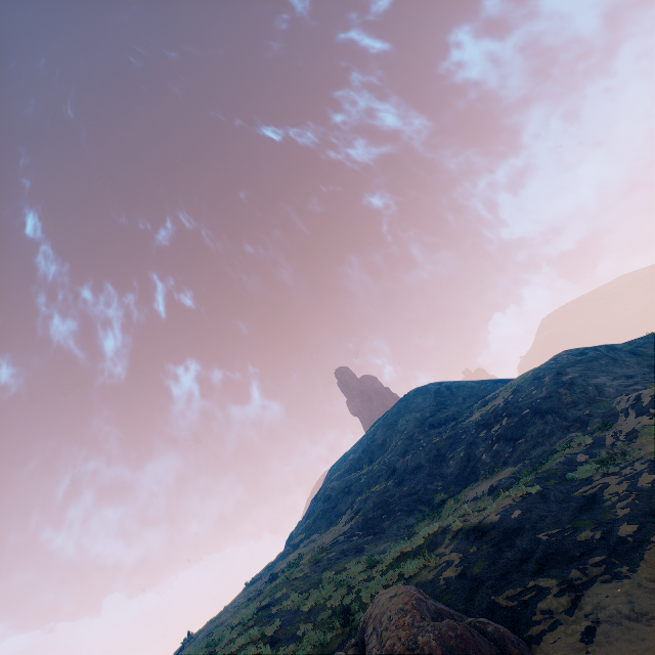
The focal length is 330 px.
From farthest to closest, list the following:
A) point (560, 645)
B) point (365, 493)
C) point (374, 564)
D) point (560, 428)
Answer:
point (365, 493) > point (560, 428) > point (374, 564) > point (560, 645)

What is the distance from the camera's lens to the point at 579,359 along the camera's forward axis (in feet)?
92.7

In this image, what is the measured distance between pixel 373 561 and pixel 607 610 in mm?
10068

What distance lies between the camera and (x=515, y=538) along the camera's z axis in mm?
11648

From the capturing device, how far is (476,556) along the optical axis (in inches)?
457

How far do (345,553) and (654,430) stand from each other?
17544 millimetres

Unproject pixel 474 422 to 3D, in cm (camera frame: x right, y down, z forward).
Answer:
(1320, 851, 2944)

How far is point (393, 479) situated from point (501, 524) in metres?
17.8

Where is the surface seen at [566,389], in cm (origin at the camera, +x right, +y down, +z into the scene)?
(1719, 445, 2356)

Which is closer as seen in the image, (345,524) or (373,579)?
(373,579)

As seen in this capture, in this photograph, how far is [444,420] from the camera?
36375 mm

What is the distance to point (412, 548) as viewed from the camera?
14.5 metres

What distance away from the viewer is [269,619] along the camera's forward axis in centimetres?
1510

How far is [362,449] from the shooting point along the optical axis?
4403 centimetres

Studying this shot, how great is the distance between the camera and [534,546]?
10914 millimetres

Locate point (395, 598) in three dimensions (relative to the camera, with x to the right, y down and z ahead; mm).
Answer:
(1844, 7336, 8875)

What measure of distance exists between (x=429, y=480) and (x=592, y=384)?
44.6 ft

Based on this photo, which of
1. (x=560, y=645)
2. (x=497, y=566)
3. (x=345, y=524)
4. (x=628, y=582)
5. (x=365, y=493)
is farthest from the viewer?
(x=365, y=493)

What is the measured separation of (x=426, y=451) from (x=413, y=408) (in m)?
14.2

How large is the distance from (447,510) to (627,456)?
10004 millimetres

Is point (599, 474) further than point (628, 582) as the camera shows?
Yes

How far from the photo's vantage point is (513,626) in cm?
843

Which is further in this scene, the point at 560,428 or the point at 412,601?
the point at 560,428
